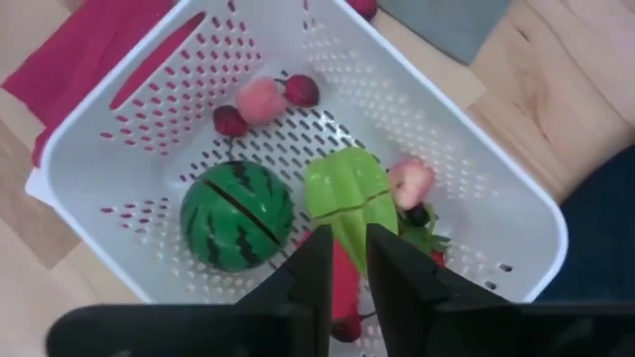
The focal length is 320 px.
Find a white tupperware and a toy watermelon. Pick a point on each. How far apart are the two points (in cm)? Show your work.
White tupperware: at (475, 170), depth ≈ 16.2 cm
Toy watermelon: at (236, 214), depth ≈ 17.1 cm
Offset across the image ≈ 12.5 cm
Depth offset = 17.1 - 16.2 = 0.9 cm
Straight-line distance = sqrt(offset across the image^2 + depth offset^2) = sqrt(12.5^2 + 0.9^2) = 12.5 cm
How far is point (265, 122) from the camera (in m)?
0.208
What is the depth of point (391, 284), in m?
0.078
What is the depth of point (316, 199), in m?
0.174
